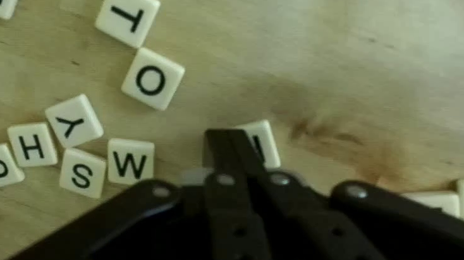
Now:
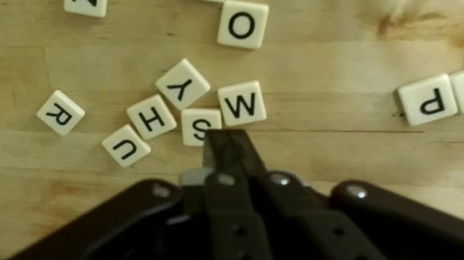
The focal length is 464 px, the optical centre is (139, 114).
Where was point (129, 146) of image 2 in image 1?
[1, 168]
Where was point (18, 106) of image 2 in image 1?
out of view
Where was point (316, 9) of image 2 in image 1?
[234, 89]
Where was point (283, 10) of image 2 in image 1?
[199, 79]
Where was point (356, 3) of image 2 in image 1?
[276, 98]
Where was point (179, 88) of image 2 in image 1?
[68, 124]
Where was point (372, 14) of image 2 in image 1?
[289, 115]
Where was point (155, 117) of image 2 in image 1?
[35, 146]
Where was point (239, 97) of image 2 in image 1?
[129, 155]
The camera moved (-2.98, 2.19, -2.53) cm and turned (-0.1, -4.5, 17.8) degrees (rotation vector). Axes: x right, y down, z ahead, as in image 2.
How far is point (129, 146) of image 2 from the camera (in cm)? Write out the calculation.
Match in image 1: (1, 168)
Lens distortion: small
Corrected for the turn = (1, 168) rotated by (0.1, 4.5, -17.8) degrees = (62, 200)
Shift in x = 62 − 129 = -67 px
Pixels from centre = 62 − 139 = -77 px
Depth = (focal length × move right − pixels from centre × move ahead) / shift = (464 × (-2.98) − (-77) × (-2.53)) / (-67) = (-1382.72 − 194.81) / (-67) = -1577.53 / (-67) = 23.5 cm
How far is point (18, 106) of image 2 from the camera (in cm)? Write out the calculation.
Match in image 1: out of view, so can't triangulate
Depth ≈ 24.1 cm
